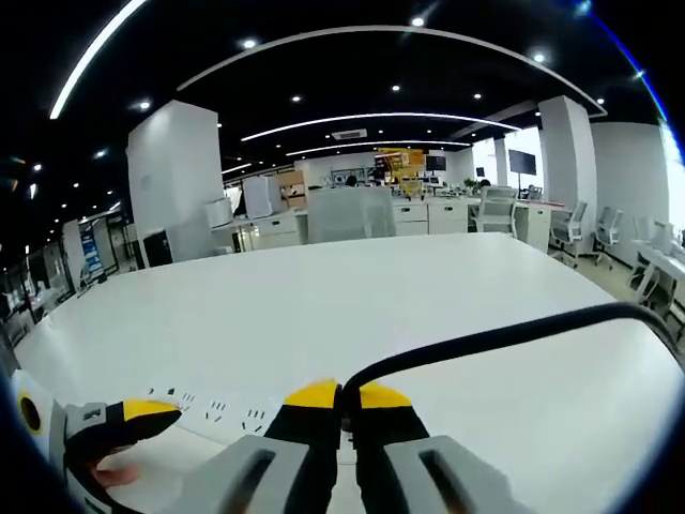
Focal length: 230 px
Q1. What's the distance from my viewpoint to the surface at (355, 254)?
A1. 57.5 centimetres

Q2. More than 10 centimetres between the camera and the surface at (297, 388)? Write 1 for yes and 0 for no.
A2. 1

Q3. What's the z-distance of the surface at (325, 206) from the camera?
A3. 115.6 centimetres

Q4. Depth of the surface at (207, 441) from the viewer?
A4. 12.5 centimetres

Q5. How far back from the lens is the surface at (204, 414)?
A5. 15.3 centimetres

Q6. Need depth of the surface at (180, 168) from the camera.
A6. 190.0 centimetres

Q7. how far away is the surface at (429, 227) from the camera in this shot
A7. 195.9 centimetres

